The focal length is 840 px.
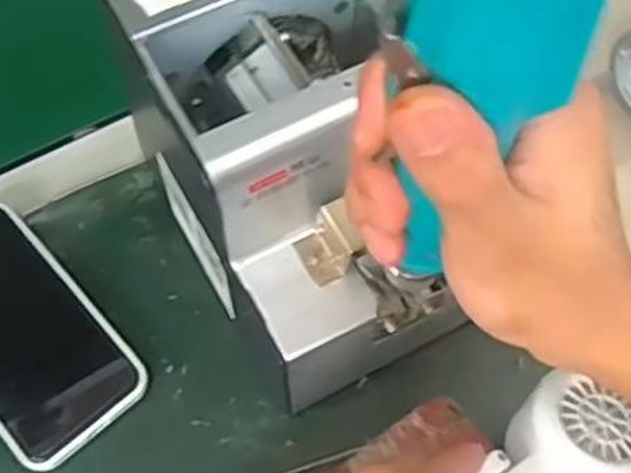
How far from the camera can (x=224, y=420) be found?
428 mm

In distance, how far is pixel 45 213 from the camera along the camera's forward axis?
0.479 metres

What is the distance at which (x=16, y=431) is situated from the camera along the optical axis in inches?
16.33

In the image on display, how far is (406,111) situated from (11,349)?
0.977 feet

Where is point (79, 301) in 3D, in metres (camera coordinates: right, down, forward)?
(-0.126, 0.035, 0.446)

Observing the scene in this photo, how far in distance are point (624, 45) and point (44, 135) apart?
515 mm

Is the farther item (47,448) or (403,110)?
(47,448)

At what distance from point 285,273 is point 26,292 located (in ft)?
0.521

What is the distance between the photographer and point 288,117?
37.4cm

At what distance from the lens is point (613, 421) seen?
357 millimetres

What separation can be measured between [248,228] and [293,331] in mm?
51

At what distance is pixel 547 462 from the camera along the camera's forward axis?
1.159 ft

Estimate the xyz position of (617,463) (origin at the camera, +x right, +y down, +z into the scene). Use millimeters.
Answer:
(123, 93, 348)

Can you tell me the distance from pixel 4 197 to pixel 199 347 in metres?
0.147

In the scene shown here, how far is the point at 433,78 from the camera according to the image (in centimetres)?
22.0

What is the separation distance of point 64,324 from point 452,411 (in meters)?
0.205

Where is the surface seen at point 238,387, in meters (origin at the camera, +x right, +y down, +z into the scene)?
(-0.040, 0.079, 0.438)

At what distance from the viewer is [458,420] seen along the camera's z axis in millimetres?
386

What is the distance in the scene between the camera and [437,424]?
1.261 ft

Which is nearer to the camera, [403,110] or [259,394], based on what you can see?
[403,110]
